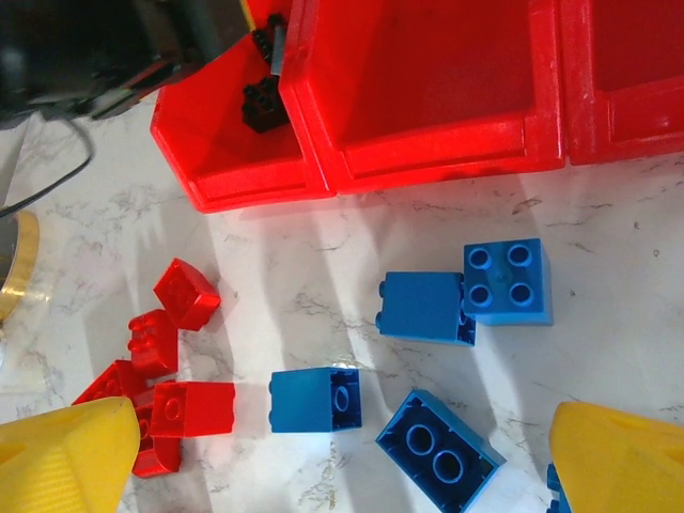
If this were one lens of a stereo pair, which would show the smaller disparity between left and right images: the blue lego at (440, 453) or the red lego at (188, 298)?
the red lego
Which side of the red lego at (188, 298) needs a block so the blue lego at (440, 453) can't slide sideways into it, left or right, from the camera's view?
right
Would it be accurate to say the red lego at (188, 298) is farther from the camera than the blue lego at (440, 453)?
yes
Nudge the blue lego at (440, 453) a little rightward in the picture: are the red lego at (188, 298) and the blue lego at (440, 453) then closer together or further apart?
further apart
